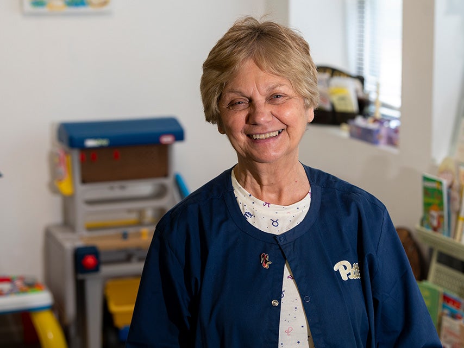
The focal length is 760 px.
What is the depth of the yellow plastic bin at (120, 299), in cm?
395.7
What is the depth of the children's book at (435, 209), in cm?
294.5
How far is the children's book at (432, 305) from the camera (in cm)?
294.7
